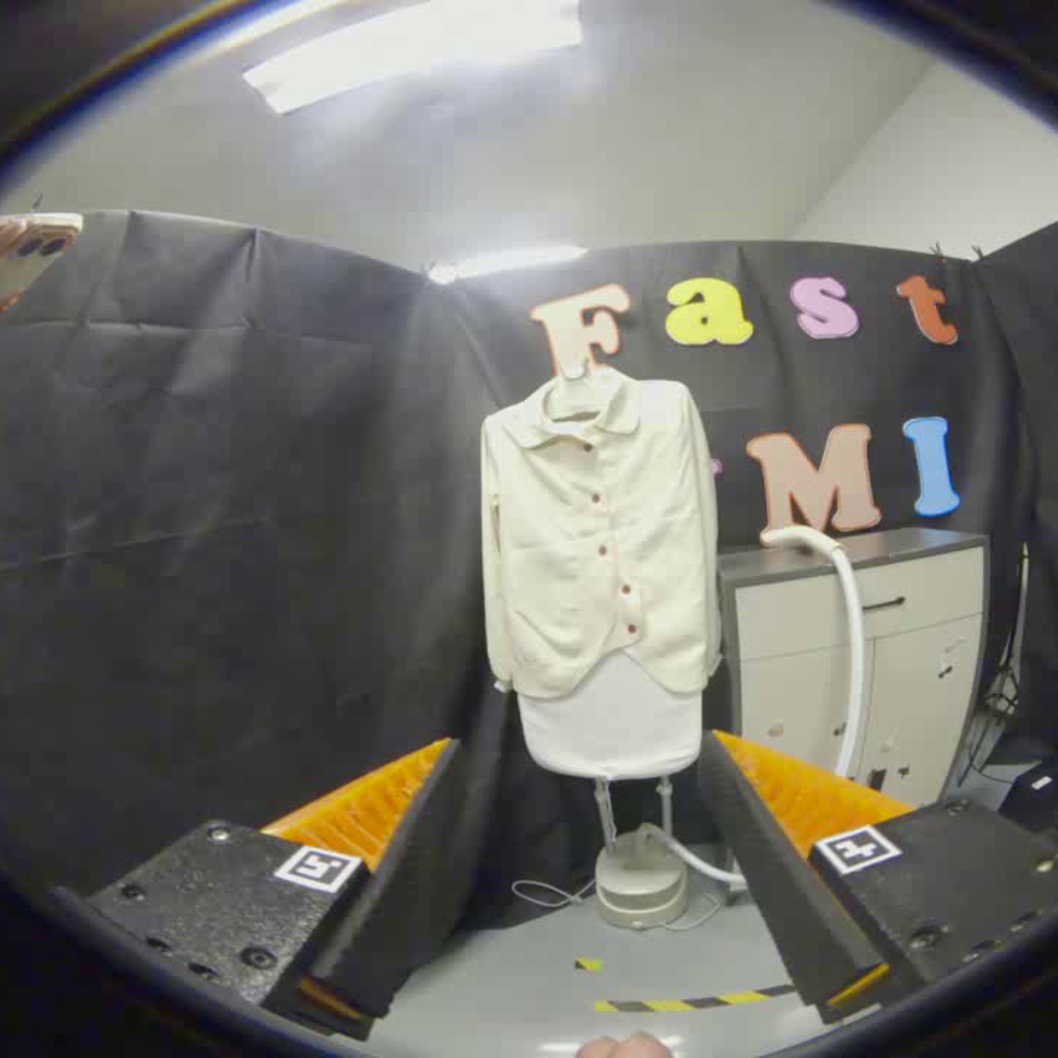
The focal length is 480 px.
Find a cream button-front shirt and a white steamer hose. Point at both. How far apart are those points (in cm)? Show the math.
Cream button-front shirt: at (598, 537), depth ~ 81.4 cm
White steamer hose: at (857, 639), depth ~ 67.7 cm
Offset in the image plane ~ 45.9 cm
Depth offset = 81.4 - 67.7 = 13.7 cm
Distance = sqrt(offset in the image plane**2 + depth offset**2) = sqrt(45.9**2 + 13.7**2) = 47.9 cm
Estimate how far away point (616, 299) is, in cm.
109.0
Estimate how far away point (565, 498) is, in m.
0.831
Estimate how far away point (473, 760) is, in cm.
91.1
